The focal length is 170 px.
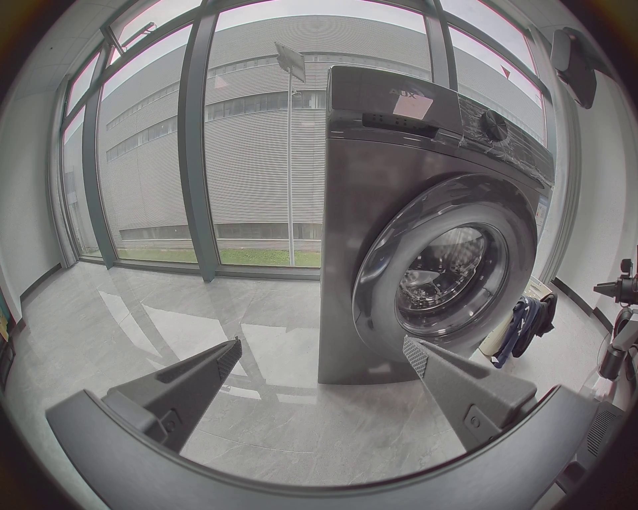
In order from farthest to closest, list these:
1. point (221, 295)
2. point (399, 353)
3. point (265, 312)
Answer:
point (221, 295) → point (265, 312) → point (399, 353)

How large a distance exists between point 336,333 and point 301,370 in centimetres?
34.3

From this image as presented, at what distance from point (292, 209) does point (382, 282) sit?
0.85m

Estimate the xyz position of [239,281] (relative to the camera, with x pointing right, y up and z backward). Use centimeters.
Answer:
(-53.9, -18.5, -112.0)

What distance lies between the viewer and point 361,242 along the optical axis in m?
0.29

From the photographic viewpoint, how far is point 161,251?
1.16 meters

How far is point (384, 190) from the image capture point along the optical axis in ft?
0.82

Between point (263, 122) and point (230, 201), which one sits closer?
point (263, 122)

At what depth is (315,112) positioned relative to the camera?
780 millimetres

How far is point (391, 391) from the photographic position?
0.50 metres

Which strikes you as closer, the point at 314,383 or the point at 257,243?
the point at 314,383

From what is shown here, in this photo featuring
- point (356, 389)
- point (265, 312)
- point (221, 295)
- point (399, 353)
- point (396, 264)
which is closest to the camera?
point (396, 264)

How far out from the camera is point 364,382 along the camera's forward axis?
51.1 cm

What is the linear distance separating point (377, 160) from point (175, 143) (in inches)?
51.52

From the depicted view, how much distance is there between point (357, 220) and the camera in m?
0.27

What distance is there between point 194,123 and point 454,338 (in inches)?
60.19

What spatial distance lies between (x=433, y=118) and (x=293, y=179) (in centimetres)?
85.9

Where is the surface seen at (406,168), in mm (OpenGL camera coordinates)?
(135, 133, -230)

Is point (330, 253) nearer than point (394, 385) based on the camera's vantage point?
Yes

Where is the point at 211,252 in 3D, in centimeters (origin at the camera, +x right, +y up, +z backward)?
(-75.2, 1.4, -109.8)

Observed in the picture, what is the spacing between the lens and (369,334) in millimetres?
345

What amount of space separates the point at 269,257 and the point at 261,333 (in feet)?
1.83

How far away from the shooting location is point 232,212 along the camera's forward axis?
1.04 metres
